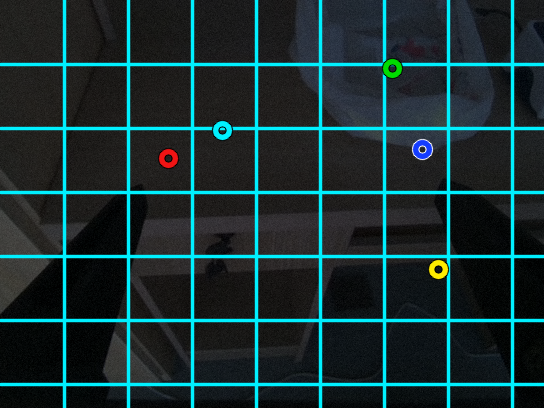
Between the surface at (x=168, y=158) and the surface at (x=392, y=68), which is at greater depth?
the surface at (x=392, y=68)

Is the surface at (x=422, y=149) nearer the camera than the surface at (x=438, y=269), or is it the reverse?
the surface at (x=422, y=149)

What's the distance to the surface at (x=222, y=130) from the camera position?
43.0 centimetres

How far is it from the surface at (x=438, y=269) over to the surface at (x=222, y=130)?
93.5 centimetres

